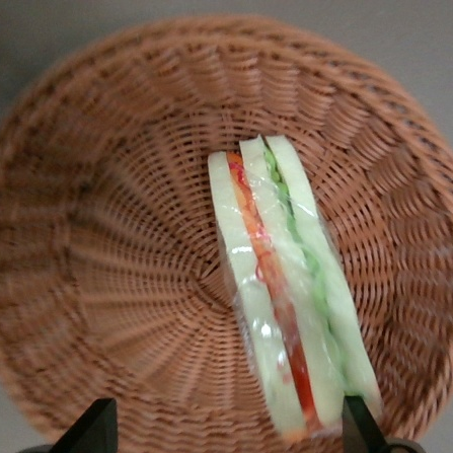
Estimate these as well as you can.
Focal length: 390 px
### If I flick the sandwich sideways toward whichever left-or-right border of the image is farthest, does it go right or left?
left

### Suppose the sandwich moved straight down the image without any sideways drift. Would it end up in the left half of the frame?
no

